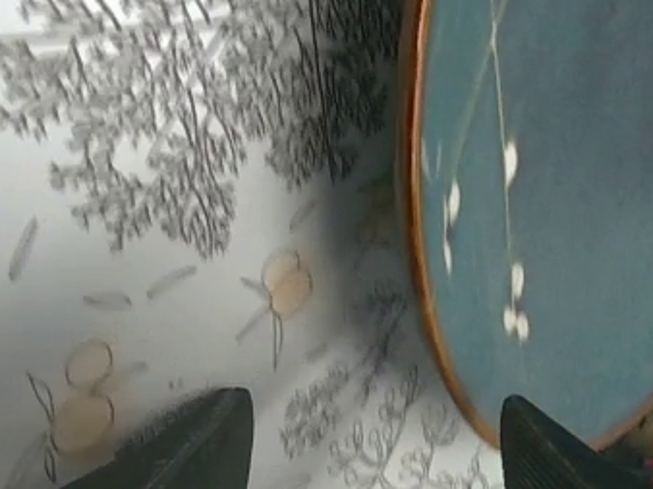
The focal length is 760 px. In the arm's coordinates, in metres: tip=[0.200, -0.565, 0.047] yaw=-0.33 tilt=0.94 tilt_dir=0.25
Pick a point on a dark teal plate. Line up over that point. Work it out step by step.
Dark teal plate: pixel (621, 6)
Going straight down, the gripper lands at: (295, 375)
Gap right in the image: about 0.101 m
Gap up in the image: about 0.072 m
Image right, in the arm's axes = (cos(yaw), sin(yaw)) = (cos(-0.33), sin(-0.33)) = (0.946, -0.324)
Image up, in the arm's axes = (-sin(yaw), cos(yaw)) = (0.324, 0.946)
Move = gap right * image right + gap up * image up = 0.101 * (0.946, -0.324) + 0.072 * (0.324, 0.946) = (0.119, 0.035) m
Goal = tip + move = (0.200, -0.565) + (0.119, 0.035) = (0.319, -0.530) m
Distance to move = sqrt(0.119^2 + 0.035^2) = 0.124 m
Lined up before the move (within 0.02 m)? 0.124 >= 0.02, so no
